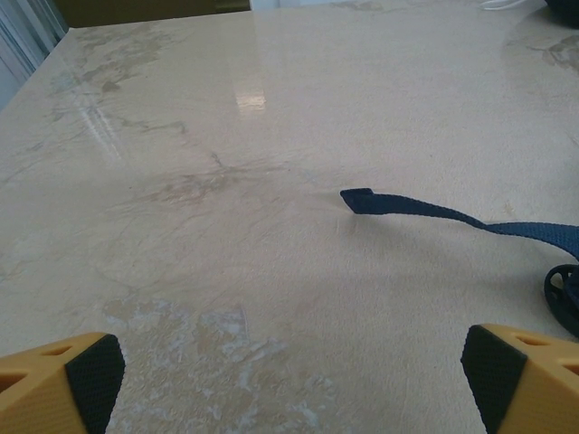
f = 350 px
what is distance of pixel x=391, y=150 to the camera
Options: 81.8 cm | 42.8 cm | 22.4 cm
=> 22.4 cm
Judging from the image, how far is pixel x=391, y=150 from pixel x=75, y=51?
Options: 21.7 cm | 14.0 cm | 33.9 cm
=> 33.9 cm
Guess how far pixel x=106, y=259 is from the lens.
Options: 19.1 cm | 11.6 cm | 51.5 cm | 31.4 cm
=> 19.1 cm
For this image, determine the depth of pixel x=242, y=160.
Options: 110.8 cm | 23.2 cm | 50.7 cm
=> 23.2 cm
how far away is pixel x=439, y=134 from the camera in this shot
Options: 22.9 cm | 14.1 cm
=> 22.9 cm
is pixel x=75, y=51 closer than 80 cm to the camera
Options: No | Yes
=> Yes
